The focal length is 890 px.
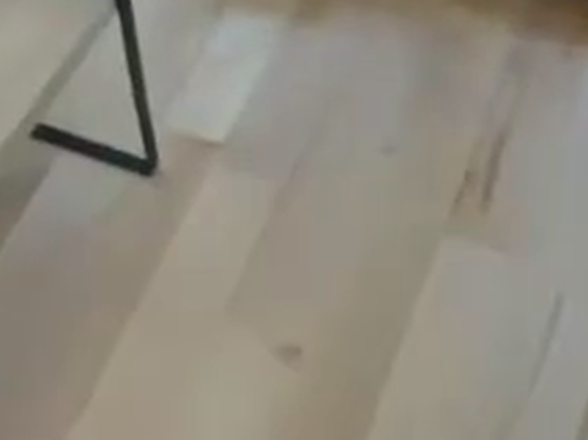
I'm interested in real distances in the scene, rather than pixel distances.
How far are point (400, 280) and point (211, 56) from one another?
20.4 cm

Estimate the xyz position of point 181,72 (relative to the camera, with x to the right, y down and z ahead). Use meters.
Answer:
(-0.076, -0.096, 0.594)

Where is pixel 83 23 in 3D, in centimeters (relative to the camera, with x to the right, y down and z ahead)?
(-9.8, -9.1, 41.0)

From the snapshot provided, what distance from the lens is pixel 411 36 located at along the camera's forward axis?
61.6cm

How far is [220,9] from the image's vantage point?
2.061 ft

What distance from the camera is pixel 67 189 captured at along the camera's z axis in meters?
0.536

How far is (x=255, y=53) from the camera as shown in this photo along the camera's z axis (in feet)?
1.984

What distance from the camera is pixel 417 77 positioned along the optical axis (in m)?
0.595

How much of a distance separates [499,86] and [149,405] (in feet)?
0.973

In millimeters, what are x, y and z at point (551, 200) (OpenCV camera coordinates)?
(139, -8, 543)

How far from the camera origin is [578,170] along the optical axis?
555 millimetres

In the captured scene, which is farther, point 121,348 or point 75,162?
point 75,162

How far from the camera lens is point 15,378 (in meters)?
0.460

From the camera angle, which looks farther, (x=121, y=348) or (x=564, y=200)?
(x=564, y=200)

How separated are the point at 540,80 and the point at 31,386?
0.360 meters

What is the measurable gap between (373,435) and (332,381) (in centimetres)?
3.6

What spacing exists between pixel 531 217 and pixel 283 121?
0.508 ft

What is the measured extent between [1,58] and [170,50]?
21.8cm

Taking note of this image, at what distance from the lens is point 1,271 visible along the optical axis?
1.639 ft

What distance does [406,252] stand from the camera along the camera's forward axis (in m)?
0.518
